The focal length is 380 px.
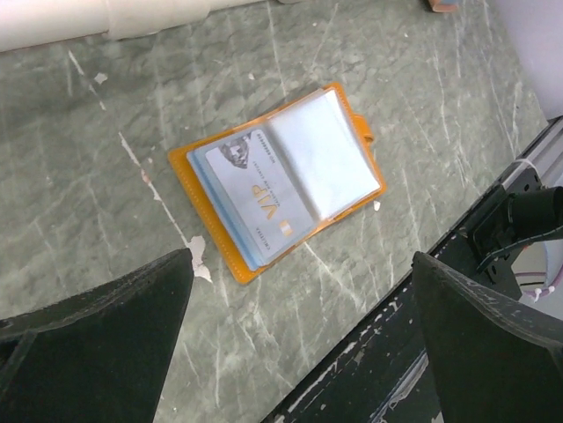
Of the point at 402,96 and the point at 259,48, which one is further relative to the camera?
the point at 402,96

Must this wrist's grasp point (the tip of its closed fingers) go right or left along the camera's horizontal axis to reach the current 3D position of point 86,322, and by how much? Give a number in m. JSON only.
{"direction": "left", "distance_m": 0.050}

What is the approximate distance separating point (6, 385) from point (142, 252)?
0.628ft

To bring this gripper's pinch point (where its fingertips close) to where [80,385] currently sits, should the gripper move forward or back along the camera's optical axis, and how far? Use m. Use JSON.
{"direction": "back", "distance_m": 0.066}

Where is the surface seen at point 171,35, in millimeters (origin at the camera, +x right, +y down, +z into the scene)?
(-80, -129, 288)

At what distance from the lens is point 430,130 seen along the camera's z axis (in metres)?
0.419

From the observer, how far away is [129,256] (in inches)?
9.72

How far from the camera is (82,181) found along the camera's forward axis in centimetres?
24.2

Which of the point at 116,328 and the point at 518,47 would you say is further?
the point at 518,47

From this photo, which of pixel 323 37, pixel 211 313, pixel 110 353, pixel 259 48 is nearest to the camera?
pixel 110 353

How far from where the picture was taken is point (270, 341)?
281mm

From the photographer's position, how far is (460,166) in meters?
0.435

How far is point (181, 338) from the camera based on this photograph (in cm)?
25.3

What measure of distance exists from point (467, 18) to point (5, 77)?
0.534 meters

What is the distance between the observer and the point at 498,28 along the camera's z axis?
0.547 meters

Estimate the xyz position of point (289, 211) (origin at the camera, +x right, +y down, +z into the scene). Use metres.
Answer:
(0.007, 0.000, 0.294)

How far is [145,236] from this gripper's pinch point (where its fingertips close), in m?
0.141

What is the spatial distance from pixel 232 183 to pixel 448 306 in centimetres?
19.2

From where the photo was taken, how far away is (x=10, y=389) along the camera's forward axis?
6.6 cm

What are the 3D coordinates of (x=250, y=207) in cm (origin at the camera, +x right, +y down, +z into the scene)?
(-2.1, -0.3, 27.6)

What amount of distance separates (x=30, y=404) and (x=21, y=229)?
0.184 metres

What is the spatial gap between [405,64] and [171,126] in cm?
27.9

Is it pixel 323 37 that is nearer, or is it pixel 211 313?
pixel 211 313

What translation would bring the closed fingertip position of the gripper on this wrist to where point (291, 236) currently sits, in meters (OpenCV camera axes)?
(0.000, 0.001, 0.141)

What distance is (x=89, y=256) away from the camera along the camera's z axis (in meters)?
0.237

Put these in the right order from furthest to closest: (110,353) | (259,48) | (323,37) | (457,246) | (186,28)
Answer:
(457,246) > (323,37) > (259,48) > (186,28) > (110,353)

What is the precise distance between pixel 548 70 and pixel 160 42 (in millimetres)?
633
